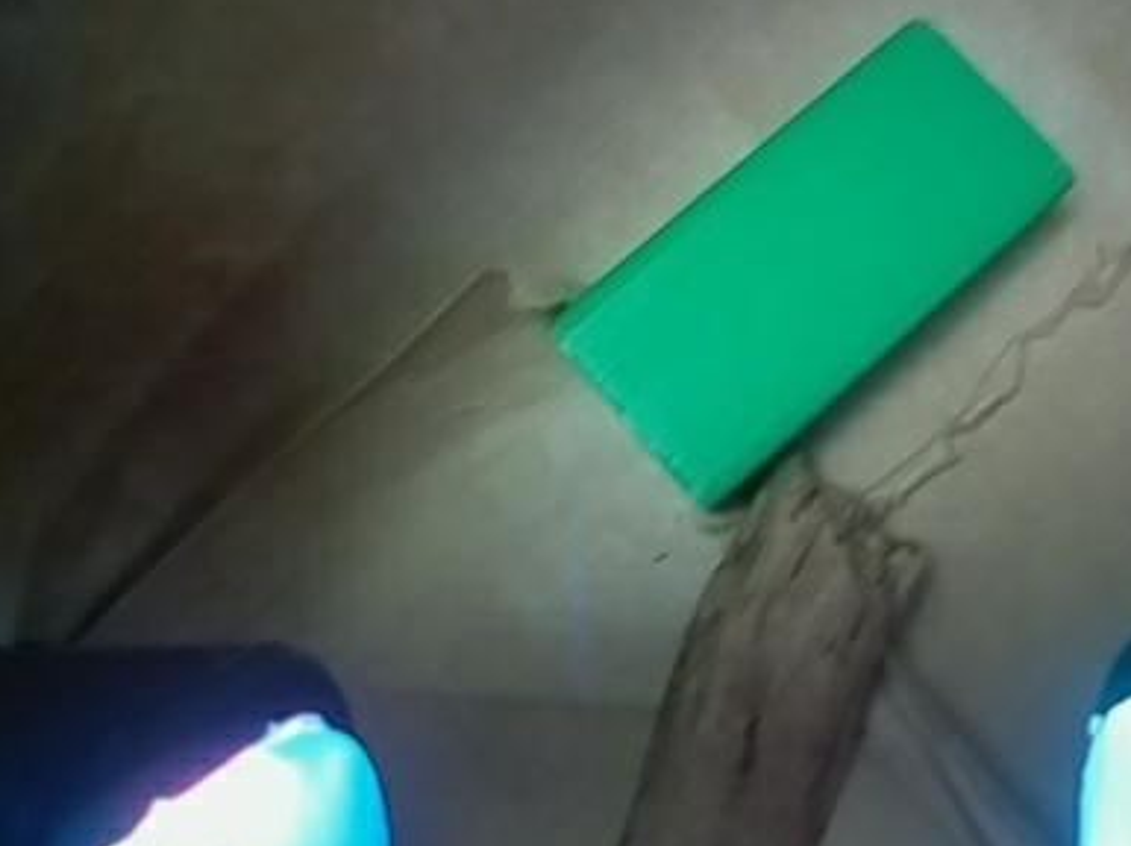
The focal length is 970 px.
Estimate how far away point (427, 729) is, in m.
0.129
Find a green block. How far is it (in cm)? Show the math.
Pixel: (779, 286)
Edge pixels: (628, 419), (997, 91)
Size in the image = sqrt((997 - 628)^2 + (419 - 91)^2) = 494 px
Actual size ≈ 6.0 cm
Distance from the camera = focal length * actual size / size in the image = 970 * 6.0 / 494 = 11.8 cm
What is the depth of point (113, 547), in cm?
12.9
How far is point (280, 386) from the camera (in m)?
0.133
